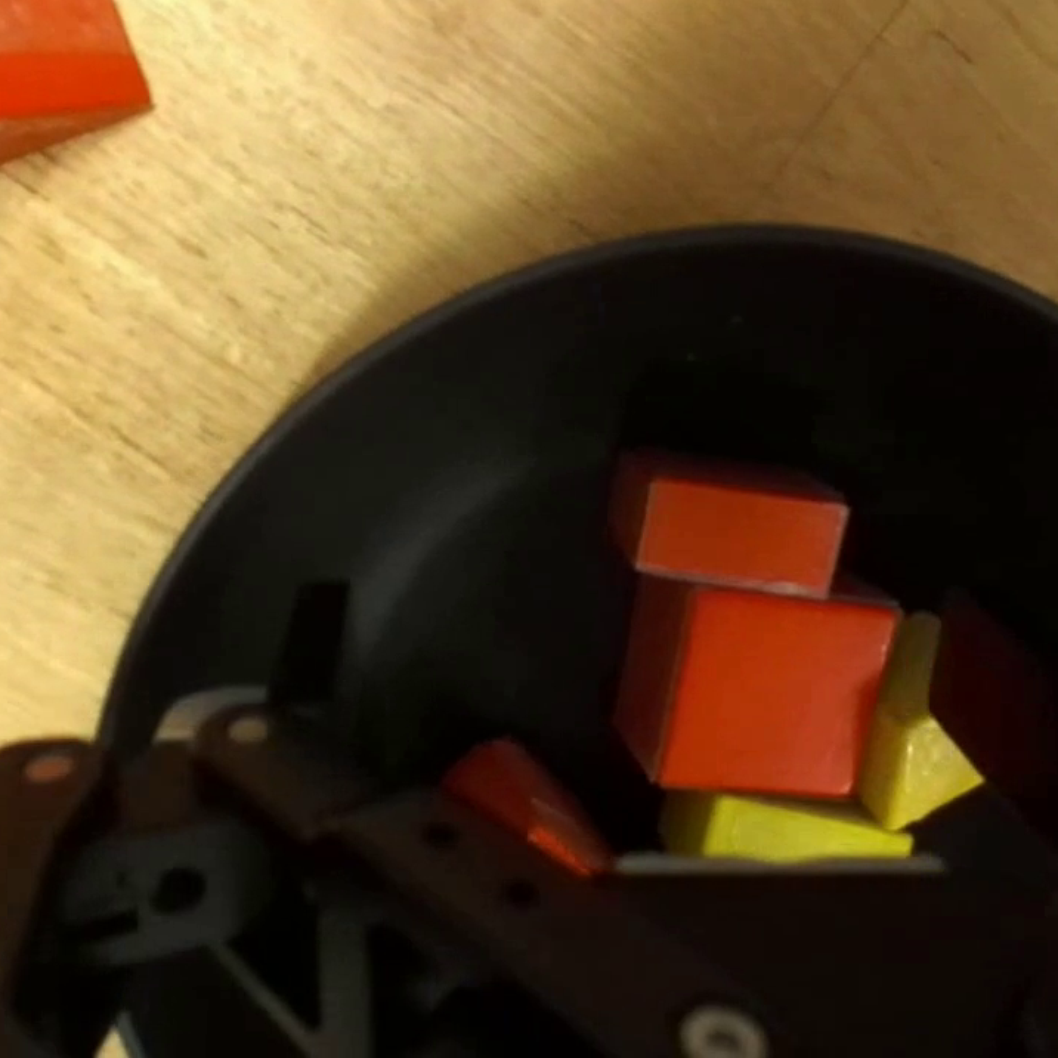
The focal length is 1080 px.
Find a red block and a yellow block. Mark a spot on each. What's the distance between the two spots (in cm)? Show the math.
Red block: pixel (755, 664), depth ~ 17.6 cm
Yellow block: pixel (715, 826), depth ~ 18.5 cm
Gap in the image plane ~ 2.9 cm
Depth gap = 18.5 - 17.6 = 0.9 cm
Total distance = sqrt(gap in the image plane**2 + depth gap**2) = sqrt(2.9**2 + 0.9**2) = 3.0 cm
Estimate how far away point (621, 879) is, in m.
0.095
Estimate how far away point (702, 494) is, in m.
0.172
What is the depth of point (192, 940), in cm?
11.5
